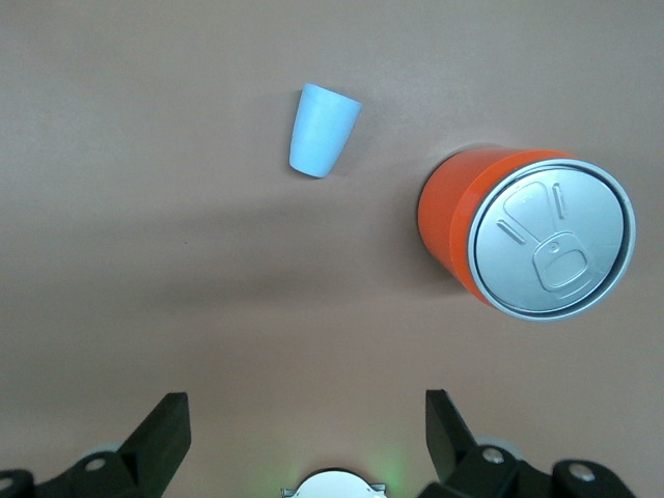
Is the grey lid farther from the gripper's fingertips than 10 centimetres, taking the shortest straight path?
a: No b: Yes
b: Yes
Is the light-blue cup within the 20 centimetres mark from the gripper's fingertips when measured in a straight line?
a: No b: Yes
a: No
